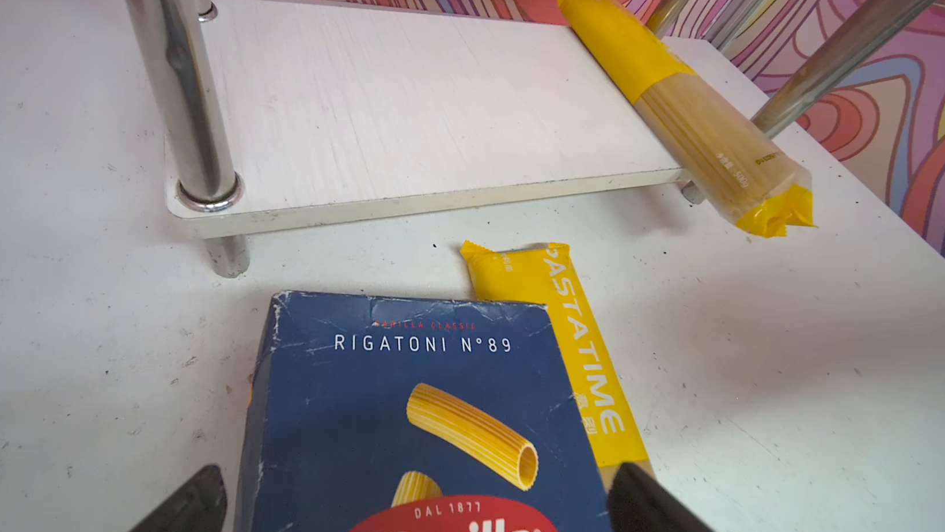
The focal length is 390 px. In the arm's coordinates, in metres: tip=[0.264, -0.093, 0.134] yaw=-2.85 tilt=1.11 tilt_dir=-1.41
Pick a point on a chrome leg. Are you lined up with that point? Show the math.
Chrome leg: pixel (845, 68)
Where the gripper would land if lowered vertically: (374, 519)
Offset right in the image ≈ 0.342 m
Offset up in the image ≈ 0.276 m
Image right, in the arm's axes = (cos(yaw), sin(yaw)) = (cos(-2.85), sin(-2.85)) = (-0.958, -0.287)
Image up, in the arm's axes = (-sin(yaw), cos(yaw)) = (0.287, -0.958)
Move = offset right × image right + offset up × image up = 0.342 × (-0.958, -0.287) + 0.276 × (0.287, -0.958) = (-0.248, -0.363) m
New position = tip + move = (0.264, -0.093) + (-0.248, -0.363) = (0.016, -0.456) m
Distance to move = √((-0.248)² + (-0.363)²) = 0.440 m
Lined up (within 0.02 m)? 0.440 ≥ 0.02, so no
